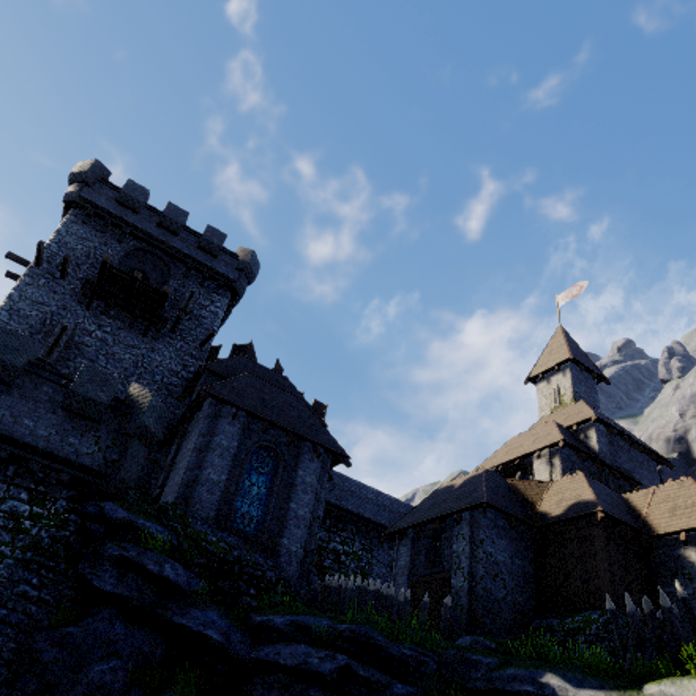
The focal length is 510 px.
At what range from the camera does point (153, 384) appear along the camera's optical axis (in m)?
25.2

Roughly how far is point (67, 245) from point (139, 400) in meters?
13.3

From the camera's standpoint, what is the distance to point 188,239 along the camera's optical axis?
100 ft

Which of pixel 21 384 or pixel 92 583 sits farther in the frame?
pixel 21 384

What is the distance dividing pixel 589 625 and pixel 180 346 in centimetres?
2238

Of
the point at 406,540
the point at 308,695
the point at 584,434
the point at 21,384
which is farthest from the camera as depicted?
the point at 584,434

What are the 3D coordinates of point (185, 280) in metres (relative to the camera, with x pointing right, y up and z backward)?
(-9.66, 3.89, -29.57)

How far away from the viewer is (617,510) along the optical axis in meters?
21.6

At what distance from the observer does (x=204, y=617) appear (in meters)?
14.0

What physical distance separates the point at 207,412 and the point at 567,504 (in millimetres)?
15844

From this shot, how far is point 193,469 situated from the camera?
1825cm

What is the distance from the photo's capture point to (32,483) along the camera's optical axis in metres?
15.1

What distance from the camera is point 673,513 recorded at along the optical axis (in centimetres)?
2144

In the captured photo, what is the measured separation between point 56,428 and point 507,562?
1819cm

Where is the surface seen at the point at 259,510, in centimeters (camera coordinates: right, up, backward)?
(-356, -651, -1931)

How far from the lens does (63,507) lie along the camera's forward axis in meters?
15.3

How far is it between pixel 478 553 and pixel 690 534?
8.05 metres

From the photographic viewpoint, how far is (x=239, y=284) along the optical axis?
102ft

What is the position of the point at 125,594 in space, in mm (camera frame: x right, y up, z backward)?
(-6634, -7332, -13817)

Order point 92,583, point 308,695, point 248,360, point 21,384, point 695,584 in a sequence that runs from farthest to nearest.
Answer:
point 248,360 > point 695,584 > point 21,384 > point 92,583 > point 308,695

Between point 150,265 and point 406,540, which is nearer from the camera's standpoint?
point 406,540

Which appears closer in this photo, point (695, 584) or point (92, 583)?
point (92, 583)

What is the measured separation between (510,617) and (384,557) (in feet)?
57.1
